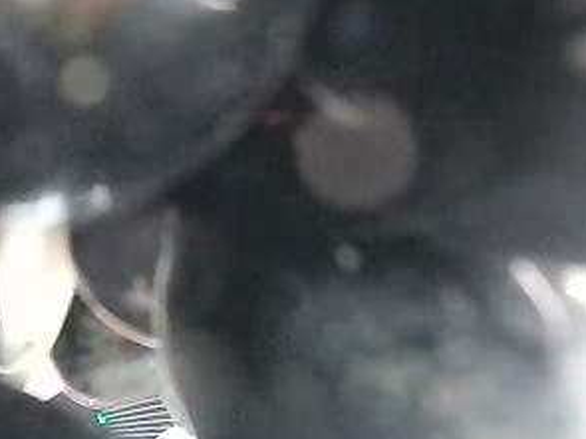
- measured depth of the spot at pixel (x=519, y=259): 6.5 cm
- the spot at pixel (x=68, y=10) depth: 6.1 cm
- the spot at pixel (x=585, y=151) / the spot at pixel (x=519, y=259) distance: 1.4 cm
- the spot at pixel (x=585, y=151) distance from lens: 5.5 cm
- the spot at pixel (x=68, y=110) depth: 6.7 cm
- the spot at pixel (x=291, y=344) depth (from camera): 6.0 cm
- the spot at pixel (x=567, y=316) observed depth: 6.6 cm
